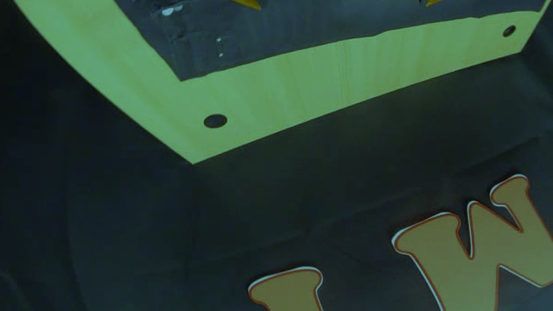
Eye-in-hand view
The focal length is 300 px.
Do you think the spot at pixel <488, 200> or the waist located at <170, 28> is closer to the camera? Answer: waist located at <170, 28>
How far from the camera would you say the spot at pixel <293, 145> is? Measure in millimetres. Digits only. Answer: 719
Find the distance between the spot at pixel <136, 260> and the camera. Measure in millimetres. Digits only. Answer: 659
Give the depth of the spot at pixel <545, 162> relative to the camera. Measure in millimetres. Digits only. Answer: 470
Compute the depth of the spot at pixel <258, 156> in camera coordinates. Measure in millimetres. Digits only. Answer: 737
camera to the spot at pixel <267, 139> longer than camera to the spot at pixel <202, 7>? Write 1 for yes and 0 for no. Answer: 1
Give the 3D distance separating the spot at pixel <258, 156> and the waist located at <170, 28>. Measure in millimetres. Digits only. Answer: 431
